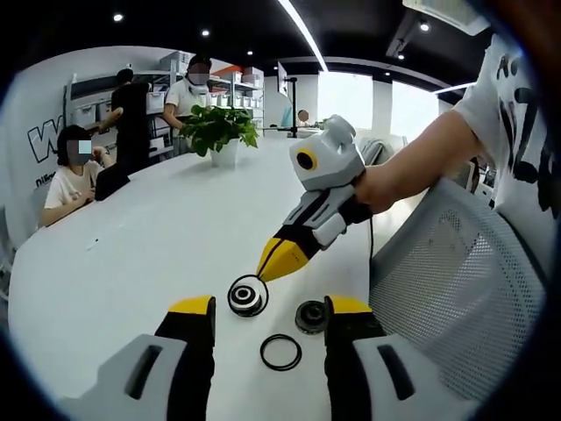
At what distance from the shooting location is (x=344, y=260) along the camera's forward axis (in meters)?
0.297

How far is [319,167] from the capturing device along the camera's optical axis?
196 mm

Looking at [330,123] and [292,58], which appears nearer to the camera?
[330,123]

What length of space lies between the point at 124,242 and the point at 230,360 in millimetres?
357

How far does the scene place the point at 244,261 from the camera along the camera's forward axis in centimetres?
29.6

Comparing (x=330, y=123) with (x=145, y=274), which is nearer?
(x=330, y=123)

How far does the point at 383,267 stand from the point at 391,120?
18.420 feet

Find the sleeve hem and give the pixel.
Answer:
(477, 110)

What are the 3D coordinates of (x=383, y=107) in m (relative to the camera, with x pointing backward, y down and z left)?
(-4.050, -3.040, -3.030)

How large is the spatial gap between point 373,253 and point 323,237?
0.679ft

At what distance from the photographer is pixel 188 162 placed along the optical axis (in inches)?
36.83

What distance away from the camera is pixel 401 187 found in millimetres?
209

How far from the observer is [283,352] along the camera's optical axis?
16.5cm

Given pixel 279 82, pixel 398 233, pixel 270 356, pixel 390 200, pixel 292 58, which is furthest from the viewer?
pixel 292 58

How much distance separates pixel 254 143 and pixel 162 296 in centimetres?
65.9

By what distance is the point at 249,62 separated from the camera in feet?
12.203

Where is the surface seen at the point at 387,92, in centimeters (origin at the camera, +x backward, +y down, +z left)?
(-380.7, -349.3, -317.9)

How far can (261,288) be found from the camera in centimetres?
24.9
